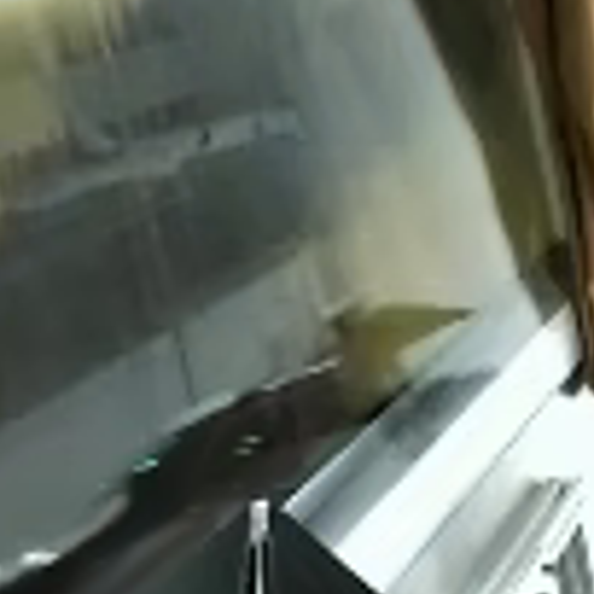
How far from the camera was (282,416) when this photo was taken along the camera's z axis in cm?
61.9

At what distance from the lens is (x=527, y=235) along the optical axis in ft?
3.023

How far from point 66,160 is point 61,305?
53mm

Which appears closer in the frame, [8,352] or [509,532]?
[8,352]

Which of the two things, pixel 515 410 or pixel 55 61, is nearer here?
pixel 55 61

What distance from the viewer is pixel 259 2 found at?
0.633 meters

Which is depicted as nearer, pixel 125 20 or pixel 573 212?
pixel 125 20

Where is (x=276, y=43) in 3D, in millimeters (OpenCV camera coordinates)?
(-9, -116, 644)

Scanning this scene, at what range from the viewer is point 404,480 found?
688mm

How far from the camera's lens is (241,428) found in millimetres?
586

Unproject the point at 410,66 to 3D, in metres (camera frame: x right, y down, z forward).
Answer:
(0.062, -0.127, 0.778)

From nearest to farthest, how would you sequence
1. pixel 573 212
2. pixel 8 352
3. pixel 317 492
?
pixel 8 352
pixel 317 492
pixel 573 212

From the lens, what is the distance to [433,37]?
2.664 ft

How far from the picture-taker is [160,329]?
0.540m

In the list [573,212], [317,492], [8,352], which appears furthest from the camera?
[573,212]

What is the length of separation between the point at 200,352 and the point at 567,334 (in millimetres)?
425

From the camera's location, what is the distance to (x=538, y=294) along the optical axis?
917 millimetres

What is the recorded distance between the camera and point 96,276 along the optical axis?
0.506 m

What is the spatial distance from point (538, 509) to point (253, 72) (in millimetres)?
358

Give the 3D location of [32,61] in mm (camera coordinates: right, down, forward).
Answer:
(-92, -82, 486)

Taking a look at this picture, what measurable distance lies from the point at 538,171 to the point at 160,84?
1.472 feet

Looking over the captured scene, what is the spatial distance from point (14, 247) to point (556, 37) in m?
0.542

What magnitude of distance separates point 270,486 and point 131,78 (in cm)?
18.6
